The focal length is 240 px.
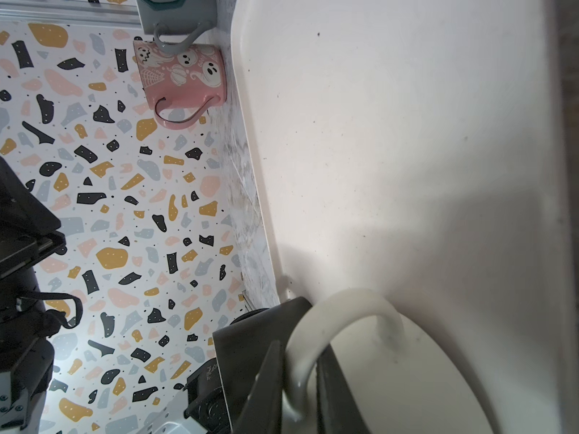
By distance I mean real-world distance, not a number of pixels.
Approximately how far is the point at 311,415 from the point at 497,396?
73 mm

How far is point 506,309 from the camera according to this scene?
81 millimetres

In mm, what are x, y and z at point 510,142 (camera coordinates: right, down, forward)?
(66, -21, 69)

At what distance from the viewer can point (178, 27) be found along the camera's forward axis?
0.350 m

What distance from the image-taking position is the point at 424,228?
10.4cm

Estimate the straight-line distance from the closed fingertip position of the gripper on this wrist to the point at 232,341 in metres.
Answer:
0.142

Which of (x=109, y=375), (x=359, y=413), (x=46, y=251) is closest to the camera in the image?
(x=359, y=413)

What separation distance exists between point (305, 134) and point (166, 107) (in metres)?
0.300

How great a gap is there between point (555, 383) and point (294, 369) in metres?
0.081

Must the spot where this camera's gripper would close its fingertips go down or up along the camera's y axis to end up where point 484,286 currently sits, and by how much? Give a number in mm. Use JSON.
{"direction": "up", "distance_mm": 26}

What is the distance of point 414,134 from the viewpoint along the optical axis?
0.097 metres

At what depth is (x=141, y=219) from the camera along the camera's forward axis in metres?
0.667

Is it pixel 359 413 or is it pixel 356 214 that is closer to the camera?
pixel 359 413

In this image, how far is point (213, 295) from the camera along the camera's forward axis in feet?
2.407

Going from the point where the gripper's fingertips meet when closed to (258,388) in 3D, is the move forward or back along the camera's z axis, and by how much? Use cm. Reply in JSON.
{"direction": "back", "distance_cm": 2.4}

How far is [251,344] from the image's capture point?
21.5 cm

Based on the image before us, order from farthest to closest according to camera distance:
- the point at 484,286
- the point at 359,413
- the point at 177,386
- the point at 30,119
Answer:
1. the point at 177,386
2. the point at 30,119
3. the point at 484,286
4. the point at 359,413

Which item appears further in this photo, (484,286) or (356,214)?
(356,214)

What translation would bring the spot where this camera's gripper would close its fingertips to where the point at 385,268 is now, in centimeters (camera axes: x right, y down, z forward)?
(5.0, -2.3, 3.8)

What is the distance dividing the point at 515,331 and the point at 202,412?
44.1 centimetres

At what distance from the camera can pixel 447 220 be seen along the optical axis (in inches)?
3.68

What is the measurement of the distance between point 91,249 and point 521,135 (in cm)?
80.4

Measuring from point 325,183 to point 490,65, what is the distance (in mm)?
109

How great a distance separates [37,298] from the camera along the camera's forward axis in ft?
0.933

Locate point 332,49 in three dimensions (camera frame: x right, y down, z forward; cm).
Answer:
(2.4, -8.7, 13.3)

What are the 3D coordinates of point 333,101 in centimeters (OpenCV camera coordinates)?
(2.6, -6.4, 14.2)

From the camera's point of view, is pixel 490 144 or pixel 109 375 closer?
pixel 490 144
